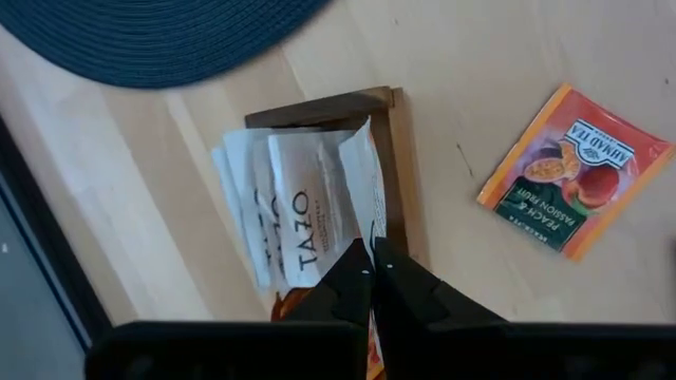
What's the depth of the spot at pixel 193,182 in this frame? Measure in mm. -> In this image, the depth of the spot at pixel 193,182 is roughly 244 mm.
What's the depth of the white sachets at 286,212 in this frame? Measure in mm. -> In this image, the depth of the white sachets at 286,212 is roughly 141 mm.
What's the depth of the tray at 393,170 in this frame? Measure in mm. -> In this image, the depth of the tray at 393,170 is roughly 161 mm.
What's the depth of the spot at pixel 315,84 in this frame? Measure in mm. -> In this image, the depth of the spot at pixel 315,84 is roughly 211 mm.
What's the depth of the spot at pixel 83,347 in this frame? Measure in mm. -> In this image, the depth of the spot at pixel 83,347 is roughly 275 mm.
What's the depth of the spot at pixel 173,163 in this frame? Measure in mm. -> In this image, the depth of the spot at pixel 173,163 is roughly 245 mm.
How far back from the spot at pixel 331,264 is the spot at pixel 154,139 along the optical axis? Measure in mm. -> In this image, the spot at pixel 154,139 is behind the spot at pixel 331,264 by roughly 88 mm.
